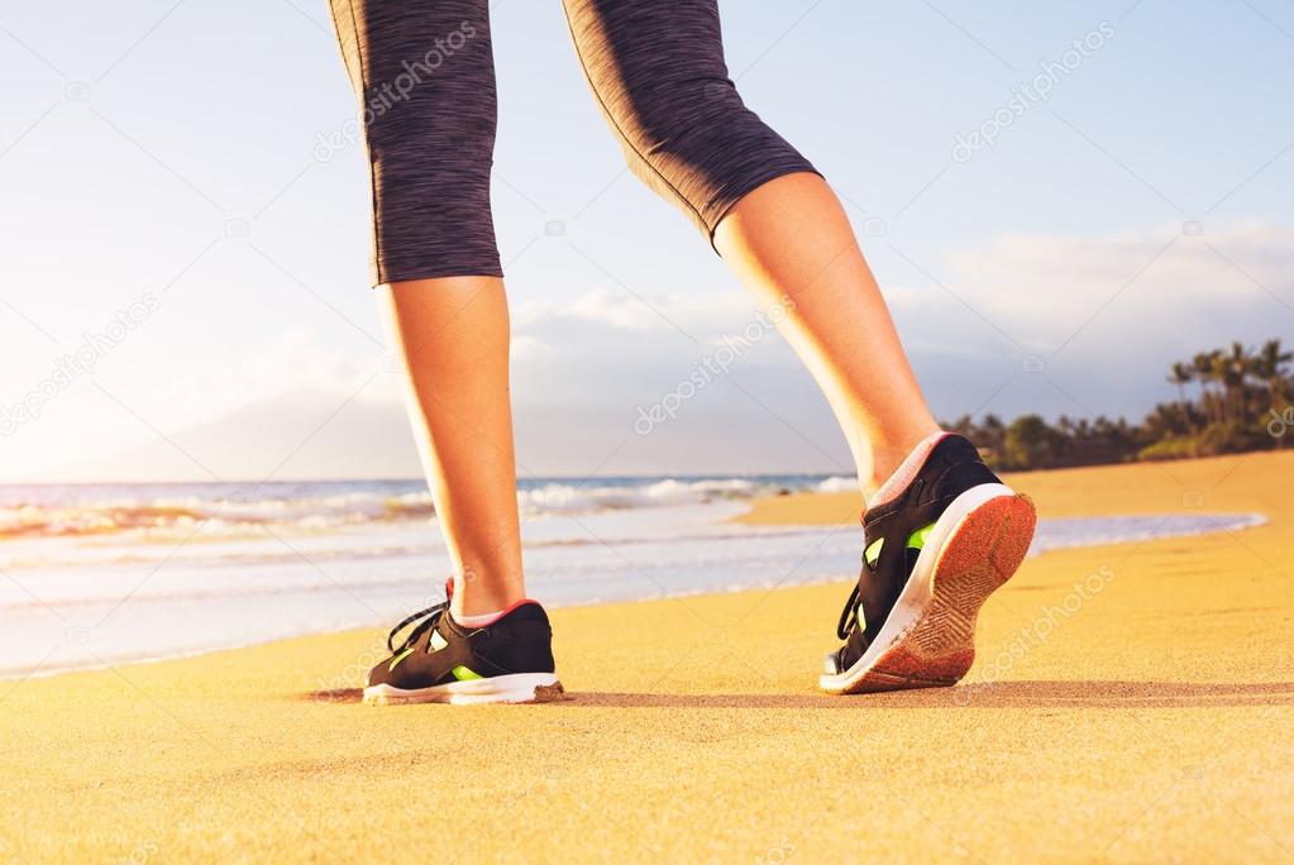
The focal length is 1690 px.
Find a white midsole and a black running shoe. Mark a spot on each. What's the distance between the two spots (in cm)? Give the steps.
White midsole: at (916, 582), depth ≈ 129.9 cm
Black running shoe: at (930, 574), depth ≈ 128.8 cm
Gap across the image ≈ 1.1 cm
Depth gap = 129.9 - 128.8 = 1.1 cm
Straight-line distance = √(gap across the image² + depth gap²) = √(1.1² + 1.1²) = 1.6 cm
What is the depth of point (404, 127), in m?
1.487
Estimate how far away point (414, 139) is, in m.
1.486
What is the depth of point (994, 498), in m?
1.252
